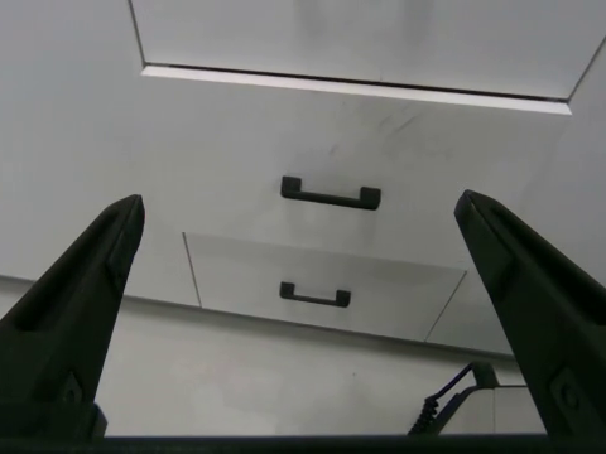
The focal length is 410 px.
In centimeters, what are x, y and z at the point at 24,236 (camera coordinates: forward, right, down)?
(60.2, -42.9, 1.5)

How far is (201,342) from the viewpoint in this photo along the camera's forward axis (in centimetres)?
74.1

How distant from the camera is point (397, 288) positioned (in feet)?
1.851

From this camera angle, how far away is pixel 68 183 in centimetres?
49.8

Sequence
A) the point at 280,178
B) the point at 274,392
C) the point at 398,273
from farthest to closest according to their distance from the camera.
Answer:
the point at 274,392, the point at 398,273, the point at 280,178

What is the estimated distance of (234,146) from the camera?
410mm

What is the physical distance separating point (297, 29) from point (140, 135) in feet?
0.642

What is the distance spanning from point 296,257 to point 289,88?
0.799 ft

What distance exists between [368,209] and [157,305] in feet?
1.735

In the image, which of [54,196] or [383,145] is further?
[54,196]

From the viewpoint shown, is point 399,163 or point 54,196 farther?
point 54,196

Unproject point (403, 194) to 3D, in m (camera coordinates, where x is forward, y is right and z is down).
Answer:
(0.428, 0.102, -0.032)

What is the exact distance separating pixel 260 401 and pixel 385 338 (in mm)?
256

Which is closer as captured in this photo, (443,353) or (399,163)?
(399,163)

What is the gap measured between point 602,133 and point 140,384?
2.337 ft

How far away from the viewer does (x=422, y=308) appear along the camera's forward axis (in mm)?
594

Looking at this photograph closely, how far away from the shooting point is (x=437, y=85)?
35.5 cm

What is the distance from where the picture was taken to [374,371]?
0.733 metres

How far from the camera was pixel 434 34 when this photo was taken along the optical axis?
1.069 feet

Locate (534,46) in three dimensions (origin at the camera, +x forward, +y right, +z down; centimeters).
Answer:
(32.4, 17.5, -13.7)

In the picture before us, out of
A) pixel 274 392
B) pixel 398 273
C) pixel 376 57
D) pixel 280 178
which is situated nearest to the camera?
pixel 376 57

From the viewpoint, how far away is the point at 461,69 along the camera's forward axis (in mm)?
343

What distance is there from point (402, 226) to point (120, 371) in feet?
1.798
